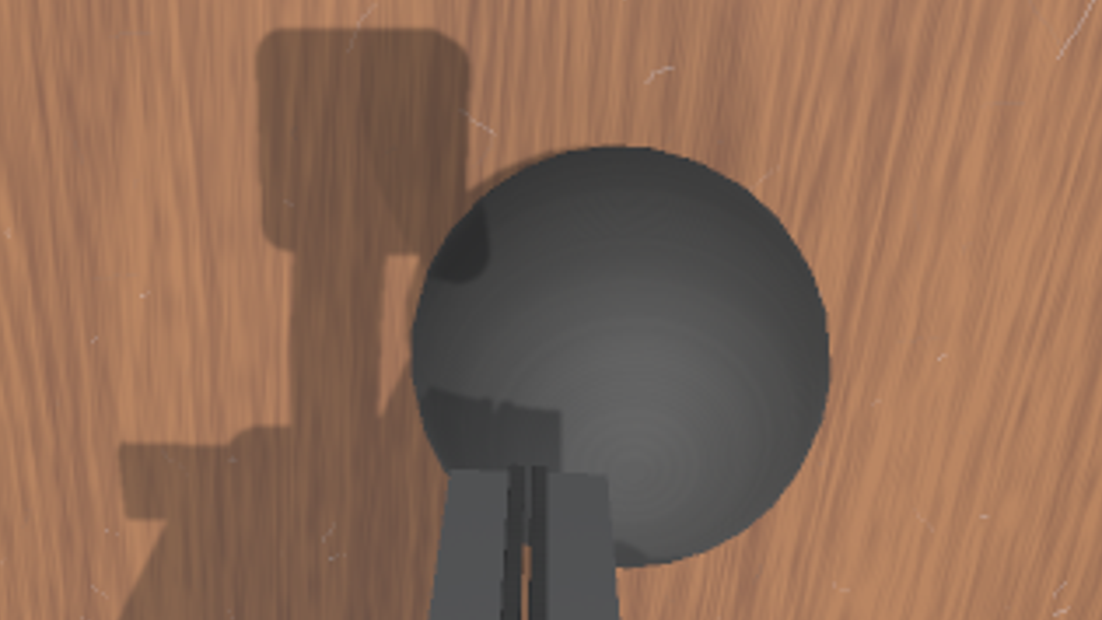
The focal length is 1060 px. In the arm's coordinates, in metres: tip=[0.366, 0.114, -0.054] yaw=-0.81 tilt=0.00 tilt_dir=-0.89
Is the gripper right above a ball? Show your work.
Ball: at (627, 345)
Spot straight below the gripper: (530, 375)
Gap right in the picture ≈ 0.013 m
Gap up in the picture ≈ 0.005 m
Picture right, in the arm's axes = (cos(yaw), sin(yaw)) = (cos(-0.81), sin(-0.81)) = (0.689, -0.724)
Picture up, in the arm's axes = (-sin(yaw), cos(yaw)) = (0.724, 0.689)
Move = gap right * picture right + gap up * picture up = 0.013 * (0.689, -0.724) + 0.005 * (0.724, 0.689) = (0.013, -0.006) m
Goal = tip + move = (0.366, 0.114) + (0.013, -0.006) = (0.379, 0.108) m
Length of the move = sqrt(0.013^2 + (-0.006)^2) = 0.014 m
Lined up (within 0.02 m)? 0.014 < 0.02, so yes
